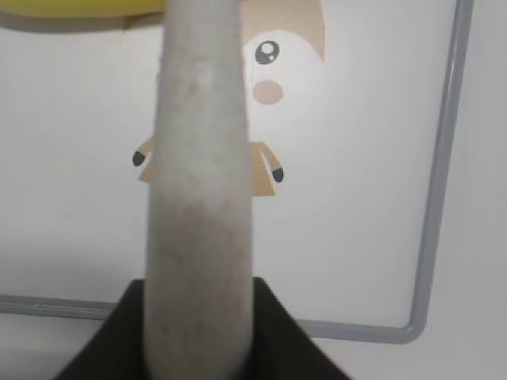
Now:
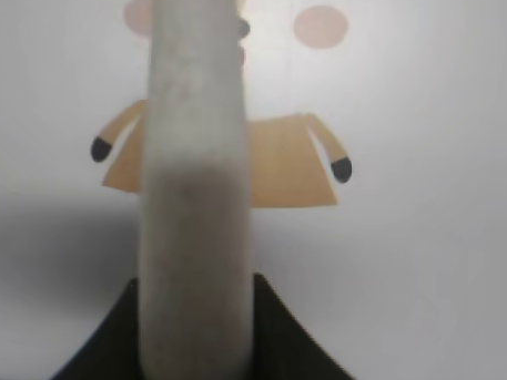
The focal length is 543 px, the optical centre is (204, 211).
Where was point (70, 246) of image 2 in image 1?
[114, 217]
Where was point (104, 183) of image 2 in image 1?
[140, 179]
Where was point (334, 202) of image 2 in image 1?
[273, 193]
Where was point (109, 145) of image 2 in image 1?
[143, 156]
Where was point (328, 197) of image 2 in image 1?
[270, 191]
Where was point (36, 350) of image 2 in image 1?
[88, 283]
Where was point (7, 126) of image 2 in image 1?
[78, 141]
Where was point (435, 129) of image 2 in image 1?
[329, 153]
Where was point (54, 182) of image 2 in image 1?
[106, 176]
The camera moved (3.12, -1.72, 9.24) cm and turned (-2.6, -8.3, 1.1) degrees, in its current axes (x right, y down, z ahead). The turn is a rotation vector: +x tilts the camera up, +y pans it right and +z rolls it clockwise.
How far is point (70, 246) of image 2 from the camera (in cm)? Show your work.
Same point in image 1: (114, 217)
Lens distortion: small
With the camera's turn undone = (114, 217) rotated by (2.6, 8.3, -1.1) degrees = (193, 193)
Shift in x = 193 - 70 = 123 px
Pixels from centre = 193 - 204 = -11 px
Depth = (focal length * move right - pixels from centre * move ahead) / shift = (543 * 3.12 - (-11) * 9.24) / 123 = (1694.16 - (-101.64)) / 123 = 1795.8 / 123 = 14.6 cm
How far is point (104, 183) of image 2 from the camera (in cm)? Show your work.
Same point in image 1: (140, 179)
Lens distortion: small
With the camera's turn undone = (140, 179) rotated by (2.6, 8.3, -1.1) degrees = (218, 155)
Shift in x = 218 - 104 = 114 px
Pixels from centre = 218 - 204 = 14 px
Depth = (focal length * move right - pixels from centre * move ahead) / shift = (543 * 3.12 - 14 * 9.24) / 114 = (1694.16 - 129.36) / 114 = 1564.8 / 114 = 13.7 cm
